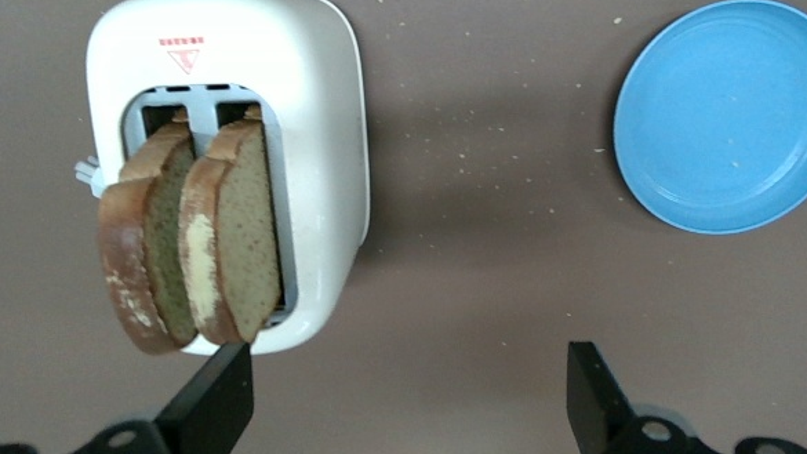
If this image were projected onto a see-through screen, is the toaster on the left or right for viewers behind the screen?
Right

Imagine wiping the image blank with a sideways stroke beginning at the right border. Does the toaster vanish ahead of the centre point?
No

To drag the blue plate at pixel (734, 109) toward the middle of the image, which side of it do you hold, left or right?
Left

